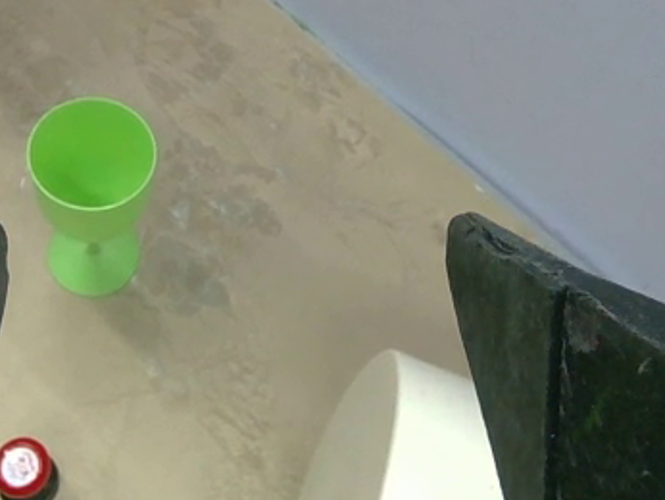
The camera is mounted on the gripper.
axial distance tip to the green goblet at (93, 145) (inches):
10.1
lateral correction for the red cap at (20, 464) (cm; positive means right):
-12.8
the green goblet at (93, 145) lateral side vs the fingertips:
left
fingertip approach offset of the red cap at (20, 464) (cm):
5.7
